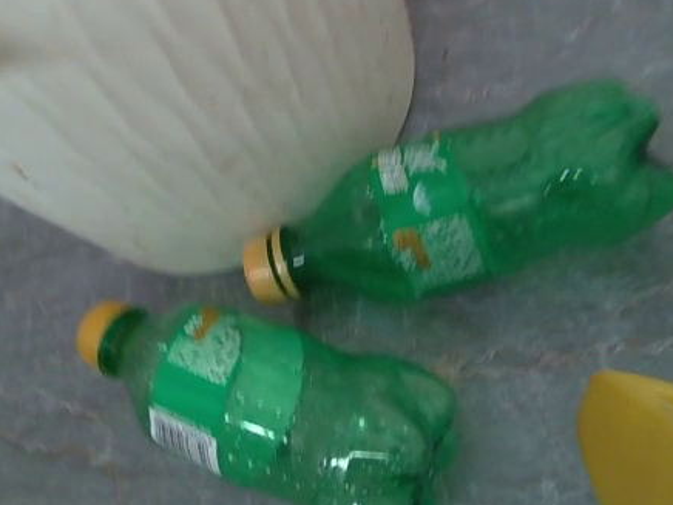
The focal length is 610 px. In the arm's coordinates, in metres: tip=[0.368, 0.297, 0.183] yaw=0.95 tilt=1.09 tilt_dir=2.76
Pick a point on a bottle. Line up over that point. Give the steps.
Bottle: at (321, 428)
Where the gripper would land: (443, 487)
Error right in the image ≈ -0.032 m
Error up in the image ≈ 0.017 m
Image right, in the arm's axes = (cos(yaw), sin(yaw)) = (cos(0.95), sin(0.95)) = (0.582, 0.813)
Image up, in the arm's axes = (-sin(yaw), cos(yaw)) = (-0.813, 0.582)
Move = error right × image right + error up × image up = -0.032 × (0.582, 0.813) + 0.017 × (-0.813, 0.582) = (-0.032, -0.016) m
Target = tip + move = (0.368, 0.297) + (-0.032, -0.016) = (0.336, 0.281) m
Length of the move = √((-0.032)² + (-0.016)²) = 0.036 m
Already lined up (within 0.02 m)? 0.036 ≥ 0.02, so no
